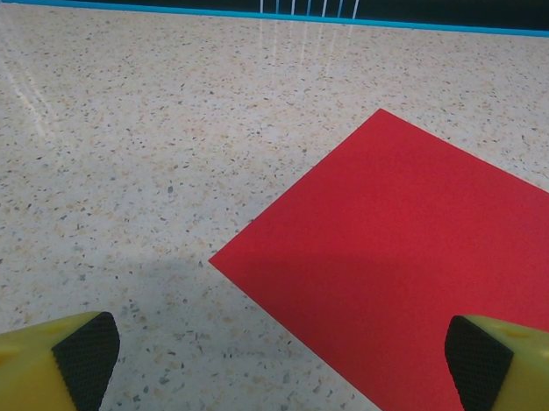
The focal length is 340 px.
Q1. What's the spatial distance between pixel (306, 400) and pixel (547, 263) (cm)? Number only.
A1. 16.1

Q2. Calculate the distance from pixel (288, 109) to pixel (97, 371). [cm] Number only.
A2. 22.8

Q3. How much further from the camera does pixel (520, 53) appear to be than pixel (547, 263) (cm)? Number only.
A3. 15.6

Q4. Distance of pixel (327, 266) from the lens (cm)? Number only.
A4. 18.6

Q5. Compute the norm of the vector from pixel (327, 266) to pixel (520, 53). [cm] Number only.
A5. 34.0

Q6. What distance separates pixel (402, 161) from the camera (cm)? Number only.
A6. 24.1

